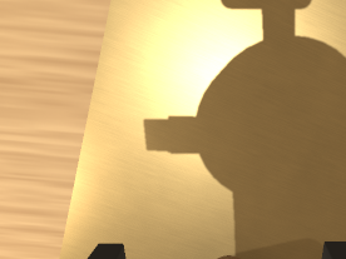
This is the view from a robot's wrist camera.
Query: From where this photo was taken, how far away is the spot at pixel (213, 149)?
Result: 226 millimetres
Query: Taking 410 millimetres as the threshold, is the spot at pixel (232, 10) beyond it from the camera? (yes/no)
Result: no
Query: What's the additional depth of the spot at pixel (34, 165) compared with the spot at pixel (260, 104)?
Result: 43 millimetres
Query: What is the true 3D distance from the spot at pixel (34, 165) to the spot at pixel (232, 10)?
Result: 171 millimetres
Query: How far would I have to move to get from the spot at pixel (260, 104) to the spot at pixel (213, 149) in a straight line?
Result: 43 millimetres
